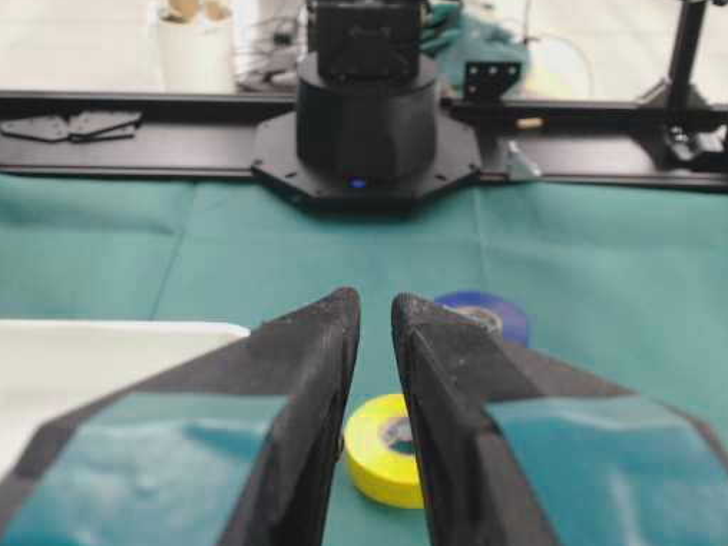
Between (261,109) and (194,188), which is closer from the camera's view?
(194,188)

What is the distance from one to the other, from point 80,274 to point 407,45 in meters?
0.33

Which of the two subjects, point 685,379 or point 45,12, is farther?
point 45,12

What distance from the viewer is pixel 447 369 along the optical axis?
0.12 m

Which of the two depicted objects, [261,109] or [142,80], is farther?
[142,80]

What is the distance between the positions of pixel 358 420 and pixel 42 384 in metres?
0.20

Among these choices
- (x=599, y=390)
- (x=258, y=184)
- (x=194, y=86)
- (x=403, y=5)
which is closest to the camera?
(x=599, y=390)

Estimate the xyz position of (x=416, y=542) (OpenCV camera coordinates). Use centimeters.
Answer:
(2.7, 14.1, 47.6)

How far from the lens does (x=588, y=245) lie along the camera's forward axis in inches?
29.36

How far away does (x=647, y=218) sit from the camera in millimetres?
785

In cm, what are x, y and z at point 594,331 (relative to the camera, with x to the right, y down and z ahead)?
(16.1, 4.1, 64.3)

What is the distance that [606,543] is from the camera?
0.08 meters

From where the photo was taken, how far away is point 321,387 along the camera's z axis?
12.3 cm

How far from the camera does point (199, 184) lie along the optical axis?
816 mm

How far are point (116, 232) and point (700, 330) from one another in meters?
0.45

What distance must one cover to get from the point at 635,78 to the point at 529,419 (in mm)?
3087

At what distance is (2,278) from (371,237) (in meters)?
0.29

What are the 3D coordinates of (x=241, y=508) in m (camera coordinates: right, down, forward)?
(-0.012, 0.023, 0.087)

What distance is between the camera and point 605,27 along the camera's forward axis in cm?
342.6

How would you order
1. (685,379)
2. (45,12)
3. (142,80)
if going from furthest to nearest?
(45,12) → (142,80) → (685,379)

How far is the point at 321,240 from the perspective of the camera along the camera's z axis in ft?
2.42

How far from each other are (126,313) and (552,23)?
10.213 feet

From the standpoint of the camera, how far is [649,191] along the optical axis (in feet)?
2.71
